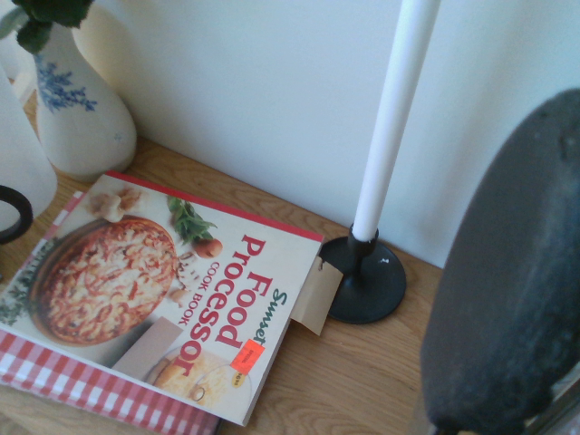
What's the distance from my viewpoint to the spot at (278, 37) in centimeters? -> 47.8 cm
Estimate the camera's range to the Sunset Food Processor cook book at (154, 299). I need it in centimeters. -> 54.8 cm
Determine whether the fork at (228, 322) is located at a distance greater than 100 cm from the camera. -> not in view
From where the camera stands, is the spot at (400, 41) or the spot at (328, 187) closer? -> the spot at (400, 41)
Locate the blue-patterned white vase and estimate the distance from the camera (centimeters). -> (77, 113), 60.6 cm
